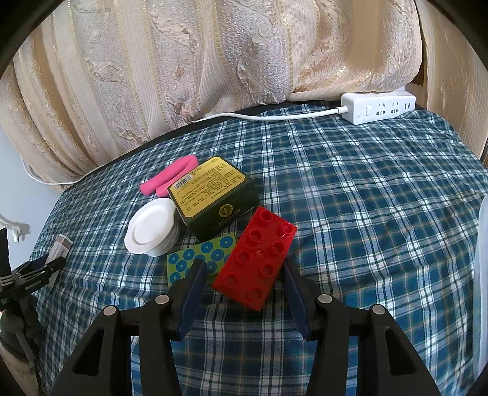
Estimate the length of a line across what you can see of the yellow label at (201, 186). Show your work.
Actual size ≈ 5.9 cm
Endpoints: (178, 203), (231, 166)
Size in pixels = √((231 - 178)² + (203 - 166)²) = 65 px
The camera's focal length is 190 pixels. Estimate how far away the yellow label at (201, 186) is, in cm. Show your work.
Distance from the camera = focal length × actual size / size in pixels = 190 × 5.9 / 65 = 17.2 cm
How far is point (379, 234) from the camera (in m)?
0.119
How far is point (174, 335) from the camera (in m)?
0.061
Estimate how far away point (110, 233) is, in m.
0.208
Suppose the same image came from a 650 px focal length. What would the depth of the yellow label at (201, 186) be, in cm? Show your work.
Distance from the camera = focal length × actual size / size in pixels = 650 × 5.9 / 65 = 59.0 cm
